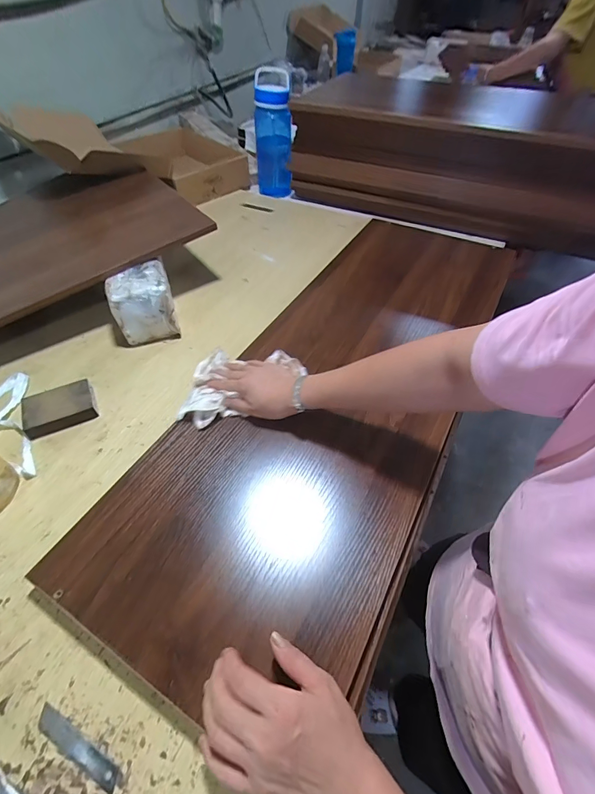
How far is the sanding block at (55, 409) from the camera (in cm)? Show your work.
Endpoints: (21, 421), (94, 398)
True size ≈ 12.1 cm
Size in pixels = √((94 − 21)² + (421 − 398)²) = 77 px
Focal length ≈ 370 px
Distance = focal length × true size ÷ size in pixels = 370 × 12.1 ÷ 77 = 58.1 cm
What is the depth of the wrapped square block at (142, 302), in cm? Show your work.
Endpoints: (131, 267), (152, 342)
True size ≈ 14.7 cm
Size in pixels = √((152 − 131)² + (342 − 267)²) = 78 px
Distance = focal length × true size ÷ size in pixels = 370 × 14.7 ÷ 78 = 69.7 cm
